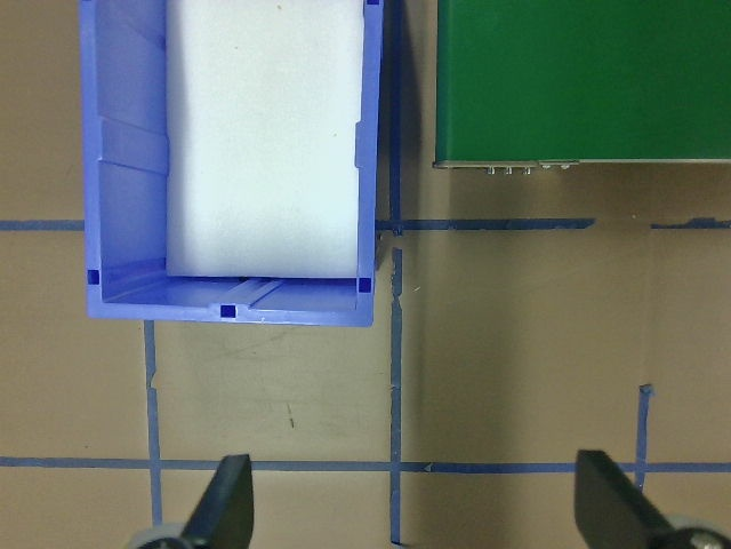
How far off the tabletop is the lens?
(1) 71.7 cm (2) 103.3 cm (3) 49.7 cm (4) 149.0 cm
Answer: (3) 49.7 cm
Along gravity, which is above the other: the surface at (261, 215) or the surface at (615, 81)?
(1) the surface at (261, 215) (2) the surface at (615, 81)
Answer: (2) the surface at (615, 81)
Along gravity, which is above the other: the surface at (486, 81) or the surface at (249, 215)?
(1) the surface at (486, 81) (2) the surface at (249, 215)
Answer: (1) the surface at (486, 81)
